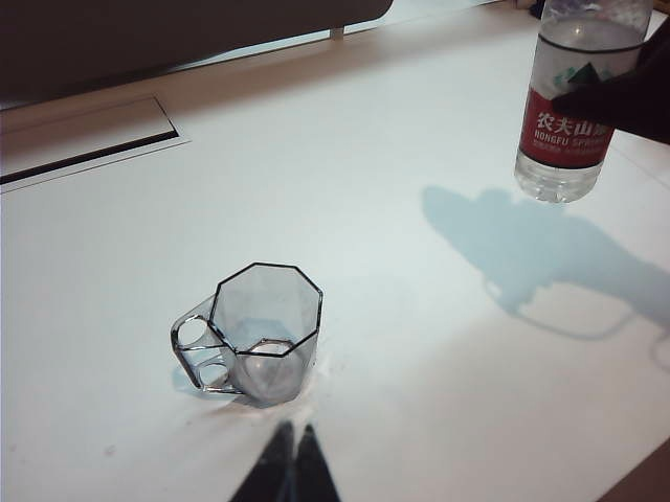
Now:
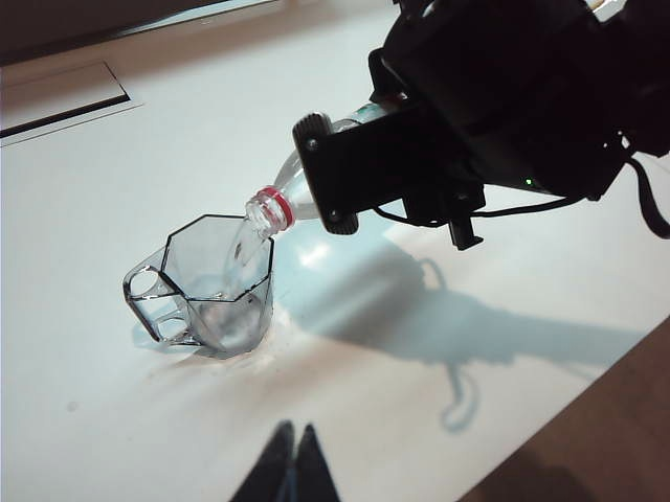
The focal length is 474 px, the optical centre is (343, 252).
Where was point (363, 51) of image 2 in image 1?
[406, 93]
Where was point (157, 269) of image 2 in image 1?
[206, 318]
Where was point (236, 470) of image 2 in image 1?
out of view
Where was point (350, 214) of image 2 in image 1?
moved
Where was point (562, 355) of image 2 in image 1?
[615, 422]
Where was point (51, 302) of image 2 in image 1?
[94, 340]
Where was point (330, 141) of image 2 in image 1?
moved
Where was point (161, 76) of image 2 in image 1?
[209, 113]
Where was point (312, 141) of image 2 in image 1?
moved
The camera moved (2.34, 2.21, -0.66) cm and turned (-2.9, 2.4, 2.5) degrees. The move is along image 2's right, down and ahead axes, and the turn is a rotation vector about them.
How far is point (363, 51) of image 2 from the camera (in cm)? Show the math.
Same point in image 1: (406, 93)
Lens distortion: small
With the camera's turn undone = (406, 93) rotated by (2.9, -2.4, -2.5) degrees = (379, 64)
Parallax in x = 379 - 363 = 16 px
Pixels from centre = 379 - 343 = 36 px
Depth = (focal length × move right - pixels from centre × move ahead) / parallax = (474 × 2.34 - 36 × (-0.66)) / 16 = (1109.16 - (-23.76)) / 16 = 1132.92 / 16 = 70.8 cm
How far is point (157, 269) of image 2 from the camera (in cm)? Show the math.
Same point in image 1: (206, 318)
Lens distortion: small
With the camera's turn undone = (206, 318) rotated by (2.9, -2.4, -2.5) degrees = (188, 301)
Parallax in y = 301 - 269 = 32 px
Pixels from centre = 301 - 252 = 49 px
Depth = (focal length × move down - pixels from centre × move ahead) / parallax = (474 × 2.21 - 49 × (-0.66)) / 32 = (1047.54 - (-32.34)) / 32 = 1079.88 / 32 = 33.7 cm
